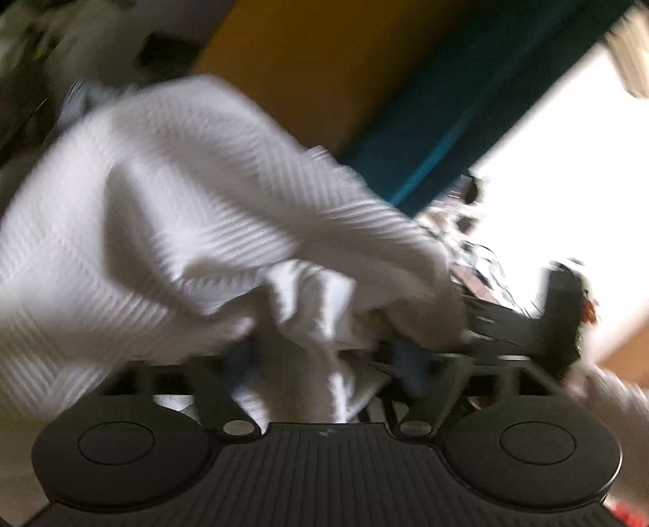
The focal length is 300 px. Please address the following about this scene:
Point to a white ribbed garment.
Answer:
(174, 210)

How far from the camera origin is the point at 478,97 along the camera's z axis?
29.5 centimetres

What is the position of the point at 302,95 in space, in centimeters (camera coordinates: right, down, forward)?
(-3.3, -23.2, 35.9)

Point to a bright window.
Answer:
[568,171]

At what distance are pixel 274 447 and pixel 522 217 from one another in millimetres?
1404

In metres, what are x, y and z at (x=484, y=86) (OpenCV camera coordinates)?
(0.192, -0.223, 0.284)

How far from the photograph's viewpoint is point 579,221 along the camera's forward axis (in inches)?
43.15

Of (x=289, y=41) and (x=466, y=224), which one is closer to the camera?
(x=289, y=41)

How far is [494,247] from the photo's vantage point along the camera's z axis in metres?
1.188

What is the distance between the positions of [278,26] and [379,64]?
14.2 cm

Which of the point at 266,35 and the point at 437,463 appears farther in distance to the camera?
the point at 266,35

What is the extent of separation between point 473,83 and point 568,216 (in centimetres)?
127.0

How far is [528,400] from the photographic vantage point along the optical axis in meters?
0.061

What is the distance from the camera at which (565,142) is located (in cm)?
94.7

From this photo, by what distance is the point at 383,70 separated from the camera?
0.327 meters

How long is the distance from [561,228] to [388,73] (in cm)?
131.5

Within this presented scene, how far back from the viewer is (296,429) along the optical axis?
0.064 m

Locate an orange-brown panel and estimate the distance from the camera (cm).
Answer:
(316, 69), 33.4 cm

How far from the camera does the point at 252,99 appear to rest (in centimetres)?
36.3

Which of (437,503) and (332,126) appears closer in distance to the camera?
(437,503)
